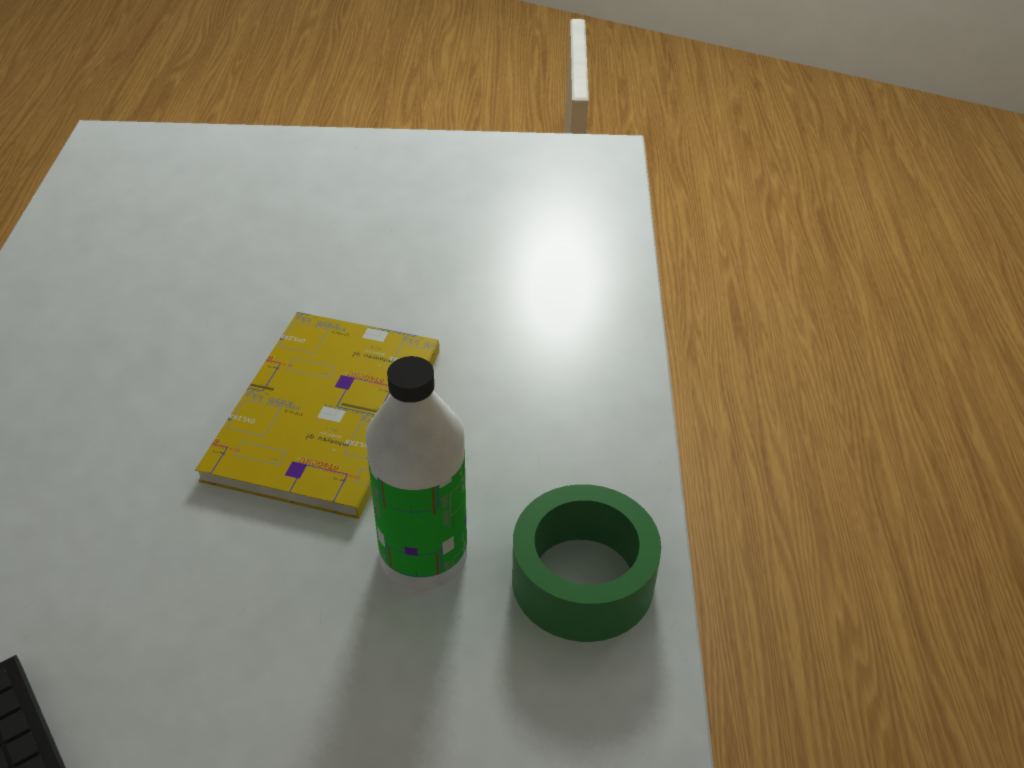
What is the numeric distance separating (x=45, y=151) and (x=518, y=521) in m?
2.041

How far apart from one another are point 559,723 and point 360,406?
0.326 m

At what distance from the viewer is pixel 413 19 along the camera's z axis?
290.8 cm

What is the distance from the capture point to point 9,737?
0.692 meters

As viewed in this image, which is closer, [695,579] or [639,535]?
[639,535]

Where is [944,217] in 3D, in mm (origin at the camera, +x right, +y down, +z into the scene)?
(922, -355, 2281)

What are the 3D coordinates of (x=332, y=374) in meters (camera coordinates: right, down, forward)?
(-0.158, -0.008, 0.941)

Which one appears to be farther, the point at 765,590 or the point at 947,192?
the point at 947,192

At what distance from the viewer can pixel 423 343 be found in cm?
97.2

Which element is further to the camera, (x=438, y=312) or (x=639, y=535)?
(x=438, y=312)

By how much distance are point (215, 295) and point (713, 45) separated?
2.124 meters

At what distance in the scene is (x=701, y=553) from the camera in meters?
1.639

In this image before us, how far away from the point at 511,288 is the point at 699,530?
75.6 centimetres

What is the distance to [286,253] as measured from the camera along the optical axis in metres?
1.088

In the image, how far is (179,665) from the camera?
75.0cm

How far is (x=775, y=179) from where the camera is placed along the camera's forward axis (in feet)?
7.795

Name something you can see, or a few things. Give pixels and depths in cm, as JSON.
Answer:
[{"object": "book", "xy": [311, 415], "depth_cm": 90.5}]

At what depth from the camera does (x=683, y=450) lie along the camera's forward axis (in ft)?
5.877
